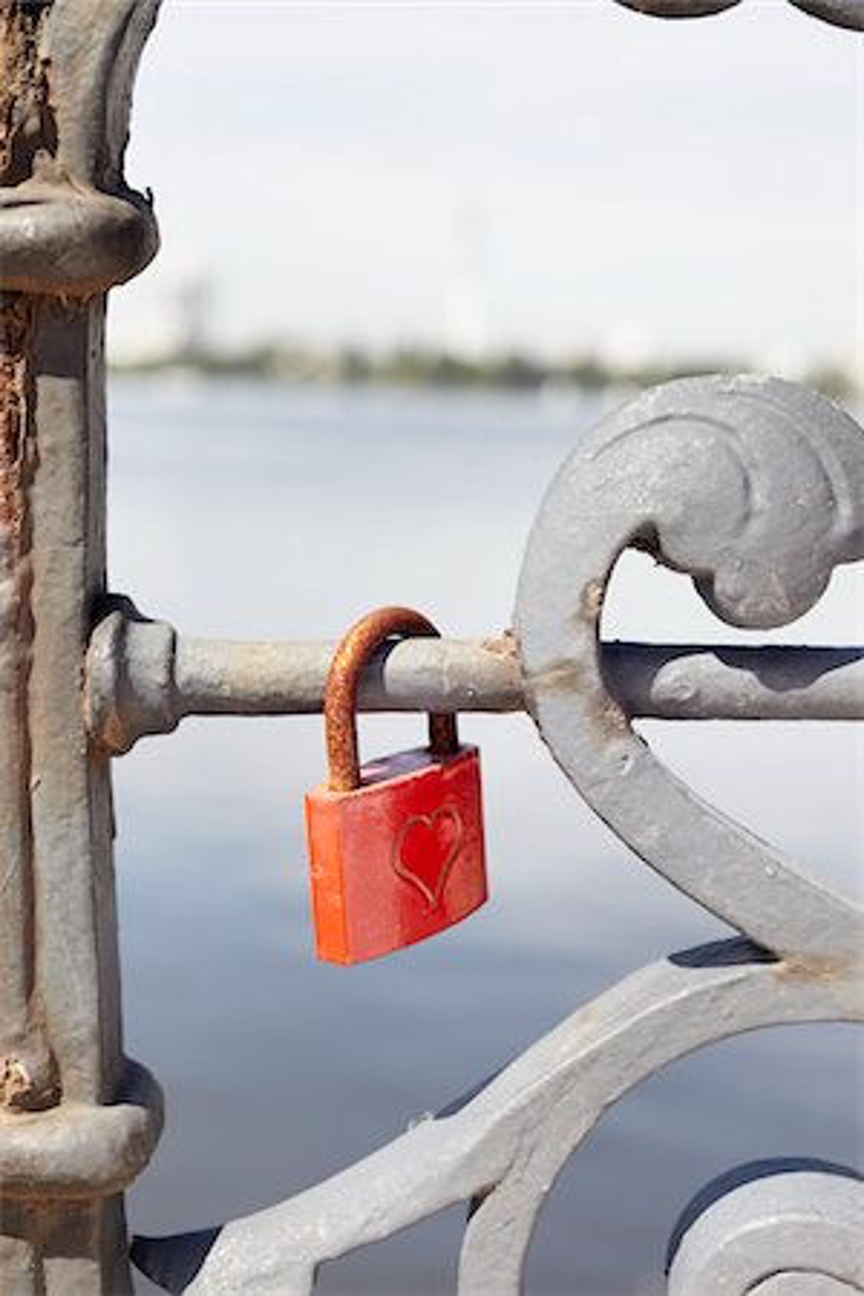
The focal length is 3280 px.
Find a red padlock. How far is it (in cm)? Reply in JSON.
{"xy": [390, 819], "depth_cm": 65.8}
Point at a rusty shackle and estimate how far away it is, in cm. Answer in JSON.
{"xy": [349, 689], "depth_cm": 64.5}
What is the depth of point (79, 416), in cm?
65.1
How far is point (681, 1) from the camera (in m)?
0.622
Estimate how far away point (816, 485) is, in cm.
61.2
